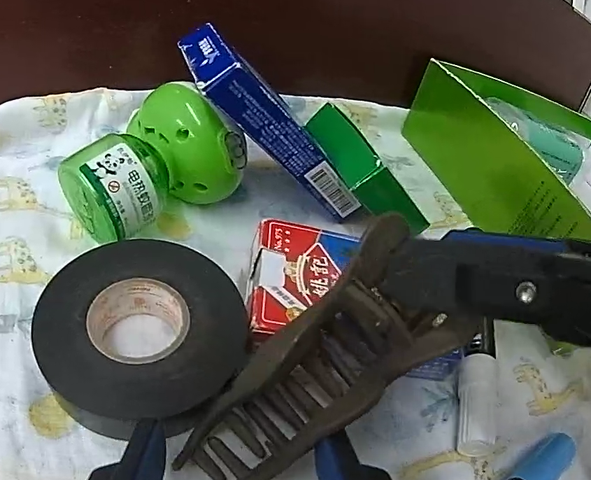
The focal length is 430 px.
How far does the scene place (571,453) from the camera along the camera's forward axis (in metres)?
0.14

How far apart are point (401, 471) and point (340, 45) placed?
25.0 centimetres

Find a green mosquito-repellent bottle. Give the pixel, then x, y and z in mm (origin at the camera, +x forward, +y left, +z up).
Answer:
(147, 173), at (158, 56, 27)

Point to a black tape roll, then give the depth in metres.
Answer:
[140, 334], 0.149 metres

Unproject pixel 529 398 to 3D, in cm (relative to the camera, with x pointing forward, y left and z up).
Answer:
(17.3, -11.5, -6.9)

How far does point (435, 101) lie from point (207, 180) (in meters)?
0.19

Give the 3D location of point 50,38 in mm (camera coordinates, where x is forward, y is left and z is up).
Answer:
(191, 129, 120)

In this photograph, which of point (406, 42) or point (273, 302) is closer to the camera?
point (273, 302)

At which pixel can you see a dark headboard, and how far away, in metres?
[105, 5], 0.193 metres

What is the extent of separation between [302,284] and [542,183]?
151 millimetres

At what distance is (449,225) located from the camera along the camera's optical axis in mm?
254

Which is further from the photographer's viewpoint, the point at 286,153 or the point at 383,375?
the point at 286,153

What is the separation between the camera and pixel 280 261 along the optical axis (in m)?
0.17

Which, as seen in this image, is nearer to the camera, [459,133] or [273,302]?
[273,302]

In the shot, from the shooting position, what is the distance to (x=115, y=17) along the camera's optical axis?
0.658 ft

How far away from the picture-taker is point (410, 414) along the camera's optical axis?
15.2cm

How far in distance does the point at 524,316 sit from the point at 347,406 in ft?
0.18

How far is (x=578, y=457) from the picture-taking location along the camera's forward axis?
0.508 ft

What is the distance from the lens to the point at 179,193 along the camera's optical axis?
18.9 cm

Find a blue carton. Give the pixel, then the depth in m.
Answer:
(266, 131), 0.166 m

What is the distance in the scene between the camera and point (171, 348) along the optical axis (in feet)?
0.42
